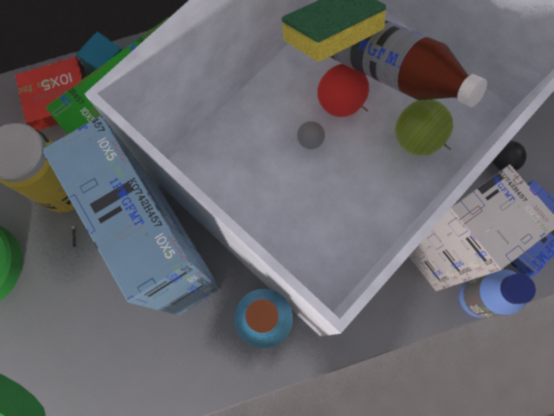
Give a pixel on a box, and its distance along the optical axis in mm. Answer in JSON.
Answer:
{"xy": [47, 89], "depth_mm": 669}

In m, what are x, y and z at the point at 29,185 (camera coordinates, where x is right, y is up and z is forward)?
(-0.261, 0.023, 0.544)

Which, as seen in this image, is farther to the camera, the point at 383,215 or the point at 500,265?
the point at 383,215

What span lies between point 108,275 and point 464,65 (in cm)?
53.6

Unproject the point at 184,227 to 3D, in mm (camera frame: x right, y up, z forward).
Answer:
(-116, -24, 649)

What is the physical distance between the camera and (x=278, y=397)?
4.576 ft

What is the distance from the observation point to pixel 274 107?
0.686 m

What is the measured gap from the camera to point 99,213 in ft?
1.405

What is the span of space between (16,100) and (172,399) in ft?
1.455

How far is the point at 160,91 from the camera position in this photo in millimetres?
535

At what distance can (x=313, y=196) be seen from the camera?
654 millimetres

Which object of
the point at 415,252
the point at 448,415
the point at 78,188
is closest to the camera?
the point at 78,188

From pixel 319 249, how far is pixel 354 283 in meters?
0.059

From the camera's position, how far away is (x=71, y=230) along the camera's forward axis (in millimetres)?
649

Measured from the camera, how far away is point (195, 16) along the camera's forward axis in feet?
1.605

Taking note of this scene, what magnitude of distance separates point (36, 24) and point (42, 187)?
0.440m

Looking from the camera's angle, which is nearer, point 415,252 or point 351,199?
point 415,252

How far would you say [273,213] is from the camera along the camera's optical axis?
649 mm
